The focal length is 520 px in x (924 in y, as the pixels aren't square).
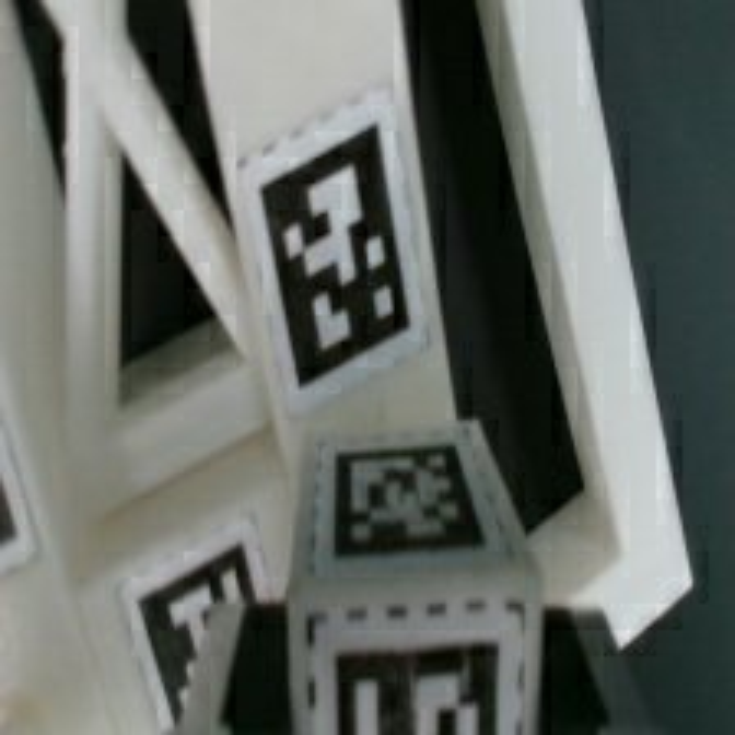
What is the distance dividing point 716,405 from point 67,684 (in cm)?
21.8

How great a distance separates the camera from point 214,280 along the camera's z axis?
0.304 ft

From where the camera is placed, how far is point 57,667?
93 millimetres

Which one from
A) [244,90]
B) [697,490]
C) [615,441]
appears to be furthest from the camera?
[697,490]

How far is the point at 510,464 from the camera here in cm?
19.7

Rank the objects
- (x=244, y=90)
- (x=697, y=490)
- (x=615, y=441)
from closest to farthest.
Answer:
(x=244, y=90) < (x=615, y=441) < (x=697, y=490)

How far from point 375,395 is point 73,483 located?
5.7cm

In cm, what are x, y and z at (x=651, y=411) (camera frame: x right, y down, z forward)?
(8.9, 0.9, 16.7)

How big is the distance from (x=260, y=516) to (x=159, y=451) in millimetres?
21

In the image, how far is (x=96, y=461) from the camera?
0.10 metres

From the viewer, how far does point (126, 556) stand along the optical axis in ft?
0.30

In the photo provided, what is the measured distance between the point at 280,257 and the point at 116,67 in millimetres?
34

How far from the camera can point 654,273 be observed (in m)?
0.19

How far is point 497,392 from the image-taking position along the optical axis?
0.628 ft

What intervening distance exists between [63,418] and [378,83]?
0.220 feet

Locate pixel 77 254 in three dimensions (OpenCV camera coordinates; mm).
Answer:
(-52, -11, 91)

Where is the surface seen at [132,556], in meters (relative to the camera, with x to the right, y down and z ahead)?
(-0.043, 0.019, 0.092)

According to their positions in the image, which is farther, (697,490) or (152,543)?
(697,490)

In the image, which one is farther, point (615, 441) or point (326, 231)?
point (615, 441)

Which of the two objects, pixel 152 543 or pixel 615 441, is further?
pixel 615 441

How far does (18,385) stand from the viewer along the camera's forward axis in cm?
8.7

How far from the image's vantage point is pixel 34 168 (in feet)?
0.32

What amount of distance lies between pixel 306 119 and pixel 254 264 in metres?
0.02
